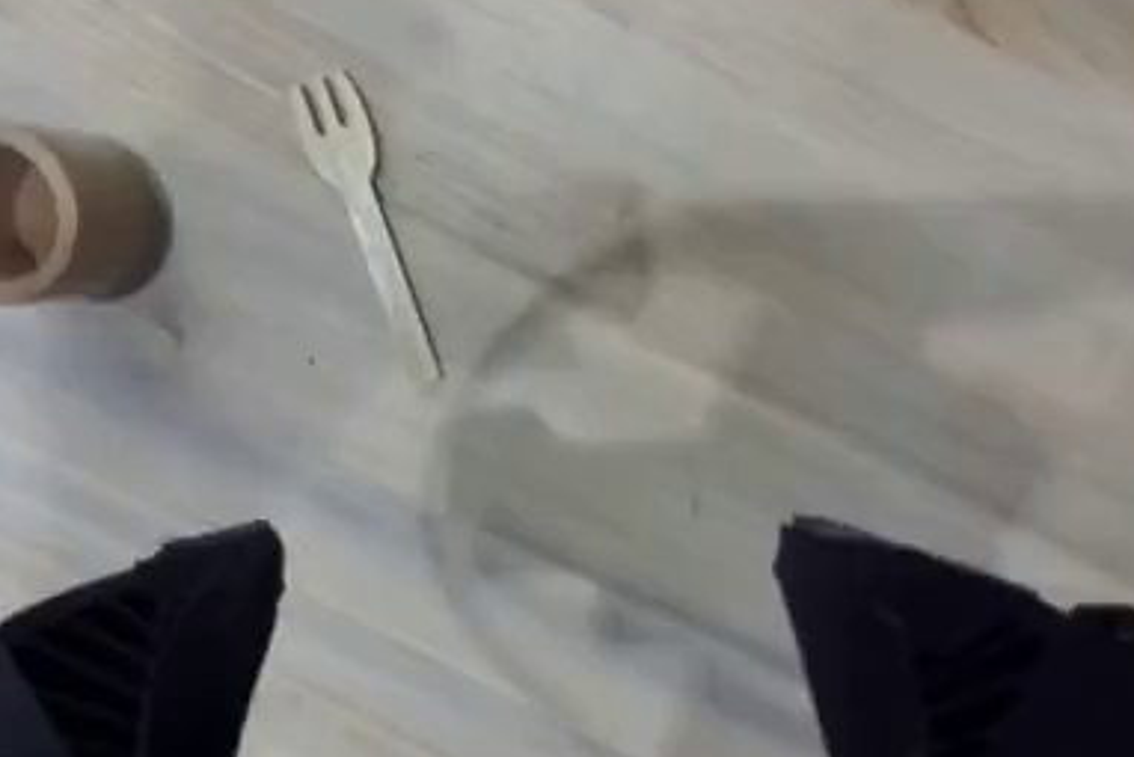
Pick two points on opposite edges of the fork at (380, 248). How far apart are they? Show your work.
Real span ≈ 11.2 cm
Endpoints: (316, 77), (430, 380)
Span in pixels = √((430 − 316)² + (380 − 77)²) = 324 px
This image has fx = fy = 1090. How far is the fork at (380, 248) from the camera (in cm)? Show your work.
Depth = focal length × real span / span in pixels = 1090 × 11.2 / 324 = 37.7 cm
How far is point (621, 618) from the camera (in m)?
0.411
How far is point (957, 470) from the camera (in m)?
0.388
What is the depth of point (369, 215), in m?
0.383
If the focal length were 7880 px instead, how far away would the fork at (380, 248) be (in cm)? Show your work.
Depth = focal length × real span / span in pixels = 7880 × 11.2 / 324 = 272.4 cm
